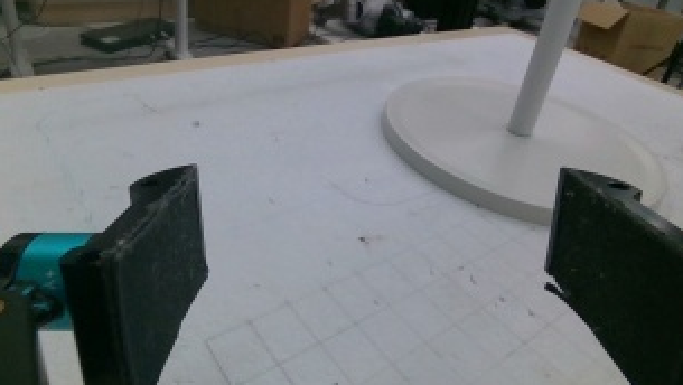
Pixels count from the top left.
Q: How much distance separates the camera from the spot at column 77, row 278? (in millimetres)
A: The spot at column 77, row 278 sits about 66 mm away.
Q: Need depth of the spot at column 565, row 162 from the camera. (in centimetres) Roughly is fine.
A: 35 cm, roughly.
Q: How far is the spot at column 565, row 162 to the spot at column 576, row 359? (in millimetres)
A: Roughly 169 mm.
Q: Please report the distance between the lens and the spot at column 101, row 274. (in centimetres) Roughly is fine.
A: I'd estimate 7 cm.
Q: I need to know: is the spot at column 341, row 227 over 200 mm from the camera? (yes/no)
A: Yes.
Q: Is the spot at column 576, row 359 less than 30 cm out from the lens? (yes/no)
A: Yes.
